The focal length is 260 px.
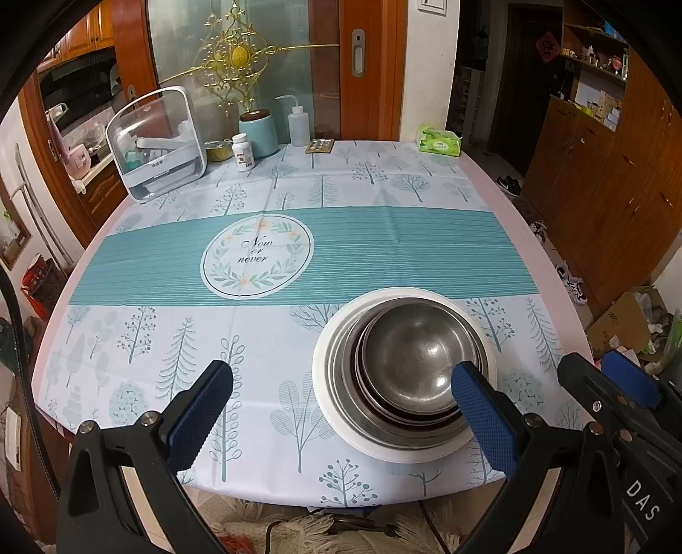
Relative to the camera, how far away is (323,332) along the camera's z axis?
31.9cm

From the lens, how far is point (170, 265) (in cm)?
41.9

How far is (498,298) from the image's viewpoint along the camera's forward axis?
363 millimetres

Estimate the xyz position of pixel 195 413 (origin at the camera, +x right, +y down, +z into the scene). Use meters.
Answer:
(-0.050, 0.043, 0.074)

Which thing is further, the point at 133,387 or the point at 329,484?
the point at 133,387

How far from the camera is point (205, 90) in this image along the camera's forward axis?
23.38 inches

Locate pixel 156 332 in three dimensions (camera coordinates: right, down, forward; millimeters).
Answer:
(-286, 68, 334)

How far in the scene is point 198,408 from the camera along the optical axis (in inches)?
3.02

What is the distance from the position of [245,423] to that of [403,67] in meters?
0.903

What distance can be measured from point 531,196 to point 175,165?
7.757 feet

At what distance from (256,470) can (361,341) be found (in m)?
0.190

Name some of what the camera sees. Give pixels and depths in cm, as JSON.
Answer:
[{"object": "white plate", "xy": [325, 406], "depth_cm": 26.1}]

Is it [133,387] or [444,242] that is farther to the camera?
[444,242]

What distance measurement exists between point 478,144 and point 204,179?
330.8cm

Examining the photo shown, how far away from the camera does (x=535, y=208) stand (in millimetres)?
1632

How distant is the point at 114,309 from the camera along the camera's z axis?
14.11 inches

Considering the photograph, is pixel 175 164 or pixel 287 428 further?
pixel 175 164

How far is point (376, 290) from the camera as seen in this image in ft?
1.167
